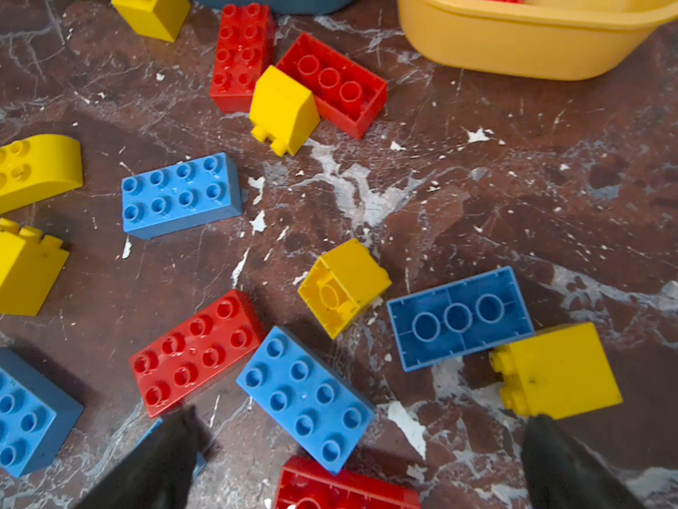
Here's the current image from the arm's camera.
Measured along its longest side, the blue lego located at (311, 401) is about 0.063 meters.
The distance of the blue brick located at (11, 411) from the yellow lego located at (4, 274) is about 0.066 meters.
